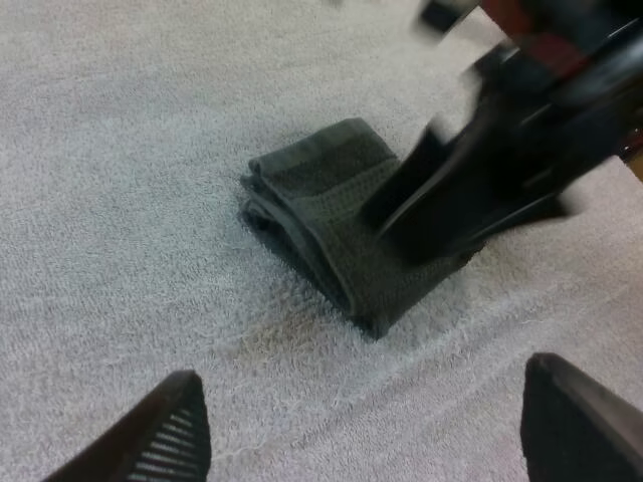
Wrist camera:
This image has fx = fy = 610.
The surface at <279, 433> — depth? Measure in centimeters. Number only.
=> 34.2
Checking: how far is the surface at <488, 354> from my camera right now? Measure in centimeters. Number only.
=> 42.8
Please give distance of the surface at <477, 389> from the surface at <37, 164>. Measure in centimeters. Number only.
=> 31.8
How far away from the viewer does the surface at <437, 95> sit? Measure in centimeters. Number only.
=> 59.4
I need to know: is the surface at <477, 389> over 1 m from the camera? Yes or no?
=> No
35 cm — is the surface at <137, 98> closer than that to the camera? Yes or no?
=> No
